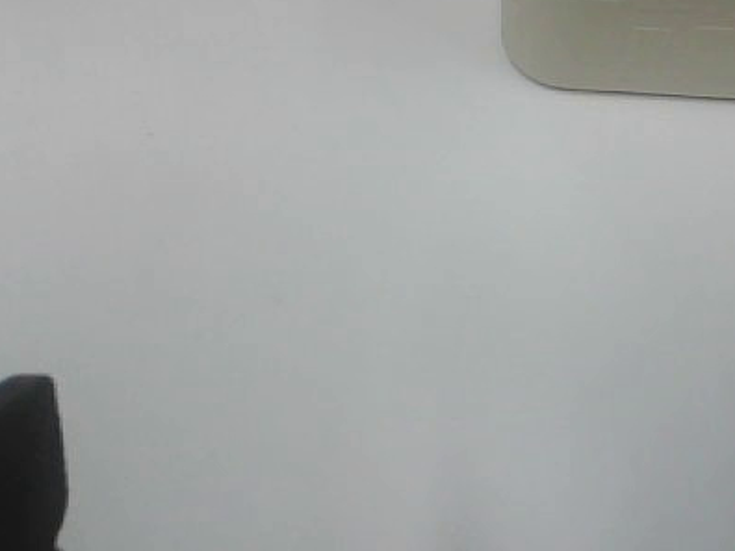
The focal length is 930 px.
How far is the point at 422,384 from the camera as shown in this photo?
353mm

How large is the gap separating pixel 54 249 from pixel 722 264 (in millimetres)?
271

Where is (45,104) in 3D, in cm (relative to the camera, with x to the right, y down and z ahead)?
(-14.4, -7.7, 42.0)

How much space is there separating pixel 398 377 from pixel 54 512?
238 mm

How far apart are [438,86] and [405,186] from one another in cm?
5.9

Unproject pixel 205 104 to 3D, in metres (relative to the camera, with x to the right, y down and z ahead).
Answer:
(-0.074, -0.078, 0.420)

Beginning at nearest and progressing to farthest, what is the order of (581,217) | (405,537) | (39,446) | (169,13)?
(39,446) → (405,537) → (581,217) → (169,13)

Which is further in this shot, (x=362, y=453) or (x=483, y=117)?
(x=483, y=117)

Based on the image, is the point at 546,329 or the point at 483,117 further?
the point at 483,117

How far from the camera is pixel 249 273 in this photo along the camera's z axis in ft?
1.237

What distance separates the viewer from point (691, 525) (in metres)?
0.327

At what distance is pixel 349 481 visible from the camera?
336mm

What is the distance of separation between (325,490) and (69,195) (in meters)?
0.167

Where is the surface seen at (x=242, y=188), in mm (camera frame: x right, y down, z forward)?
(-54, -37, 398)

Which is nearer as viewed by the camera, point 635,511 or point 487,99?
point 635,511

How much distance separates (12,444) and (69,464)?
9.66 inches

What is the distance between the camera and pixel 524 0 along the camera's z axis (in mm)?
385

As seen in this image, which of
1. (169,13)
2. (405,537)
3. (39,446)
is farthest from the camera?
(169,13)

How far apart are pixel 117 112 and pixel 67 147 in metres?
0.027

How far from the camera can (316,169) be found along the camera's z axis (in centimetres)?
40.2

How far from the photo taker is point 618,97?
41.9 centimetres

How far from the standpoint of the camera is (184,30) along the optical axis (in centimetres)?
44.2

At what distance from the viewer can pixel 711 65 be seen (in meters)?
0.391
